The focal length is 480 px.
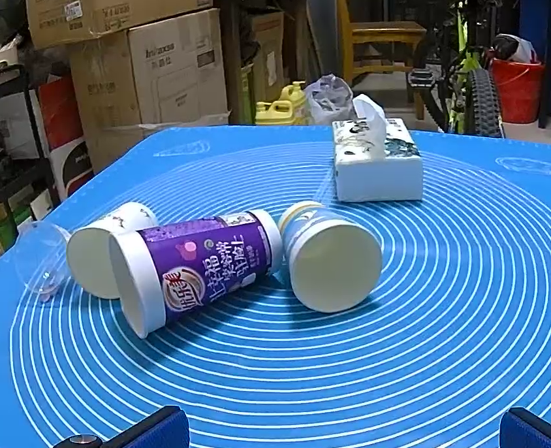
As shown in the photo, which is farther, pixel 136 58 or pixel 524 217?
pixel 136 58

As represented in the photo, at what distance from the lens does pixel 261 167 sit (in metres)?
0.614

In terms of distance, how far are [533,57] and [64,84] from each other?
75.60 inches

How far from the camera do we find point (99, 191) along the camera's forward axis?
0.619 metres

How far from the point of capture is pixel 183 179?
0.613 m

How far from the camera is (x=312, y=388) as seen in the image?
11.46 inches

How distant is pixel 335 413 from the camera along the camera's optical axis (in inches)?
10.65

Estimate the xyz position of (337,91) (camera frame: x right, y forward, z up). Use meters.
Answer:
(0.247, 1.995, 0.560)

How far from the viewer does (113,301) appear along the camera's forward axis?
0.400m

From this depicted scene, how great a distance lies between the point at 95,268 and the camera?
0.391 meters

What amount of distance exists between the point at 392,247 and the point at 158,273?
207 mm

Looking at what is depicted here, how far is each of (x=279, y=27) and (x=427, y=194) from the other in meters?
1.503

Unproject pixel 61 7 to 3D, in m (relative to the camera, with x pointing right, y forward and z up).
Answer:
(-0.517, 0.997, 0.522)

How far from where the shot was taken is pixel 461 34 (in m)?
1.195

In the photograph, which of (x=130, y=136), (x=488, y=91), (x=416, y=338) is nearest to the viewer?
(x=416, y=338)

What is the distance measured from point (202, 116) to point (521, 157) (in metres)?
0.977

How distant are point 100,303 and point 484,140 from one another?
544 mm

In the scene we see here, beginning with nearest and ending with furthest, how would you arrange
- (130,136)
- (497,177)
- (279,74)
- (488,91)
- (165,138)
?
1. (497,177)
2. (165,138)
3. (488,91)
4. (130,136)
5. (279,74)

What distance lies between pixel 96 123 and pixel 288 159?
811mm

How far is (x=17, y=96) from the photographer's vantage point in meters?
1.162

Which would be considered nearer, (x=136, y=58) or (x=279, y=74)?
(x=136, y=58)

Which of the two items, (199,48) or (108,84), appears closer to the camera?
(108,84)

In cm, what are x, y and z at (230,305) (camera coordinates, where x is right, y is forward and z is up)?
(-3.6, 37.6, -6.2)
